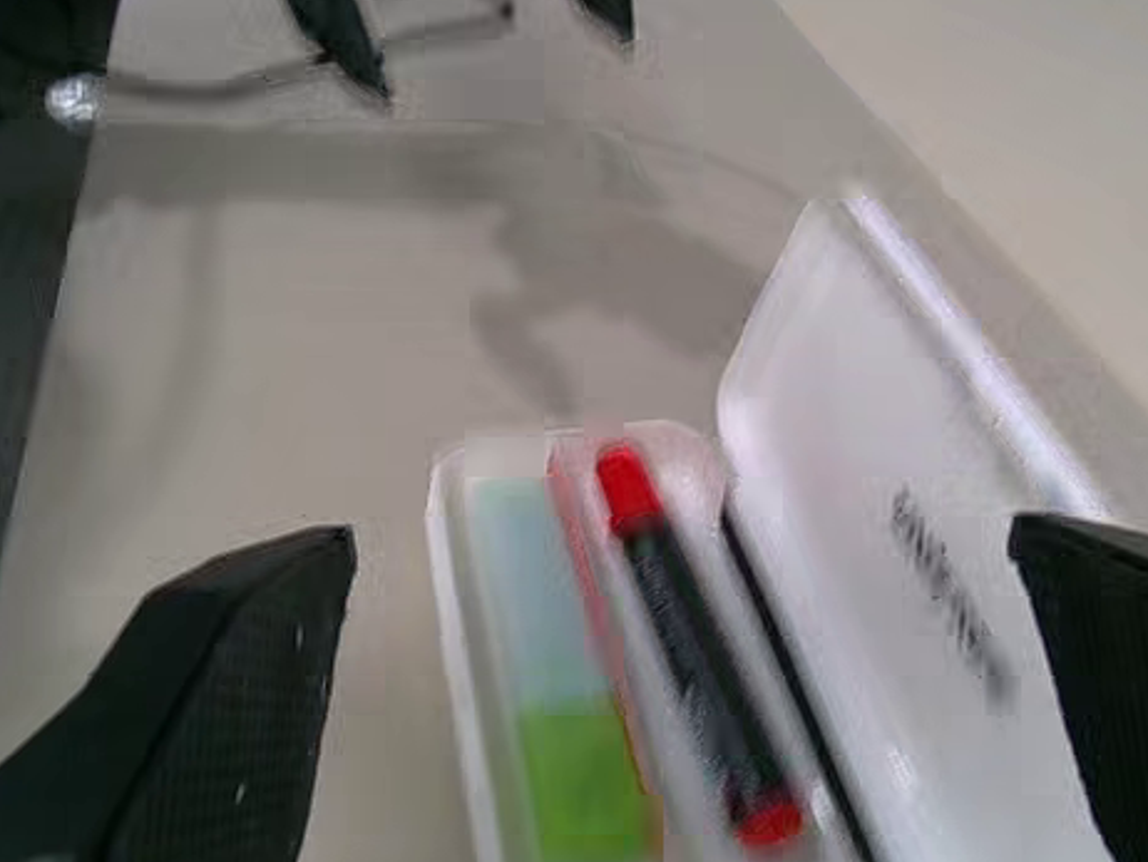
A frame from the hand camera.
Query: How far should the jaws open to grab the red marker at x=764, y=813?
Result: 0.6 inches.
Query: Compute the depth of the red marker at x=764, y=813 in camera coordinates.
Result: 8.7 inches.
